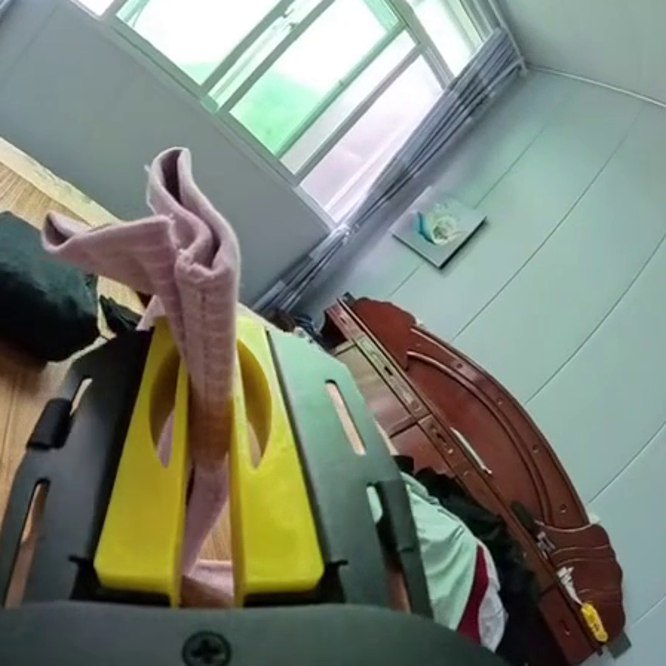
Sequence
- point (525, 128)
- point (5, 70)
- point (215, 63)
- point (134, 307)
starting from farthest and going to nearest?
point (525, 128) → point (215, 63) → point (5, 70) → point (134, 307)

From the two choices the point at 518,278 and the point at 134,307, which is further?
the point at 518,278

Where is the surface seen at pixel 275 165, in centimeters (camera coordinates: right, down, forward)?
(-36.1, -117.2, 279.2)

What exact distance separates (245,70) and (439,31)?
169.0 cm

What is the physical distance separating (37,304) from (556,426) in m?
2.347

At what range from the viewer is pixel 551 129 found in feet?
9.321

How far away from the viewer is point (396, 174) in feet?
10.560

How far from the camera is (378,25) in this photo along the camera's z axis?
2674 millimetres

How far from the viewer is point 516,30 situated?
9.345 feet

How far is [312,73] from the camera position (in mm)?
2657

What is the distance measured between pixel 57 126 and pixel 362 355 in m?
2.410

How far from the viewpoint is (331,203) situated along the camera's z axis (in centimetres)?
330.9

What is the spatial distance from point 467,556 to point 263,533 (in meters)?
1.460

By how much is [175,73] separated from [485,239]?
2.297 m

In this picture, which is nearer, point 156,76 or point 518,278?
point 156,76

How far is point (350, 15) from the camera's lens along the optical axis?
2.538m

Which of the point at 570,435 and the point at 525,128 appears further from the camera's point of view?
the point at 525,128

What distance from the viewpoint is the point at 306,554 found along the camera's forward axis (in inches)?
2.66

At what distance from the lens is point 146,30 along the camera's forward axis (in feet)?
6.545

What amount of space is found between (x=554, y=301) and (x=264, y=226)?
200.4cm

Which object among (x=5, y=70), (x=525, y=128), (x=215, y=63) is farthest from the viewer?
(x=525, y=128)

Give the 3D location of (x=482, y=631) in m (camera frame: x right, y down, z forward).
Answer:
(0.569, 0.964, 1.189)

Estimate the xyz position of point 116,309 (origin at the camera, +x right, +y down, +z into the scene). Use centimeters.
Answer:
(-58.2, -6.6, 102.8)
